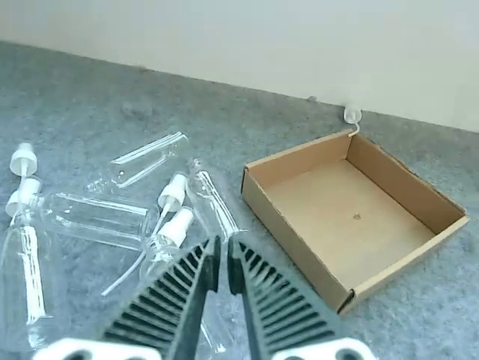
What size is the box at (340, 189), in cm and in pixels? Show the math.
Real size ≈ 15.7 cm
Edge pixels: (304, 143), (403, 267)
Apparent size = √((403 - 304)² + (267 - 143)²) = 159 px
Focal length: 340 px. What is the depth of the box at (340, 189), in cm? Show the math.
Depth = focal length × real size / apparent size = 340 × 15.7 / 159 = 33.6 cm
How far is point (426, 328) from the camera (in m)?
0.276
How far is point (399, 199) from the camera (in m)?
0.370
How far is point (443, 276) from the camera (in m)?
0.313
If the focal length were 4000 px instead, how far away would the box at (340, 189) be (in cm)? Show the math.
Depth = focal length × real size / apparent size = 4000 × 15.7 / 159 = 395.0 cm
